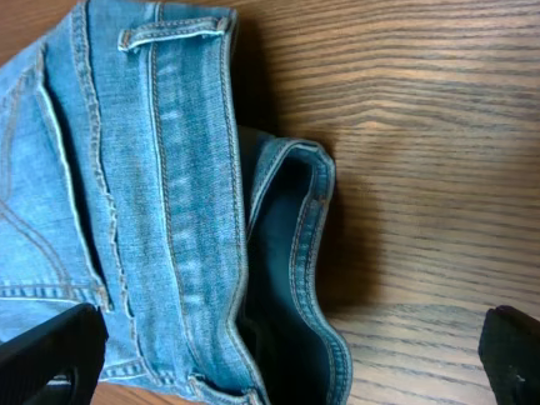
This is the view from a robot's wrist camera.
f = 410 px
(1) Align with the jeans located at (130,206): left or right?
Solution: left
(2) distance from camera to the jeans? (Unit: cm) Digits only.
Solution: 17.8
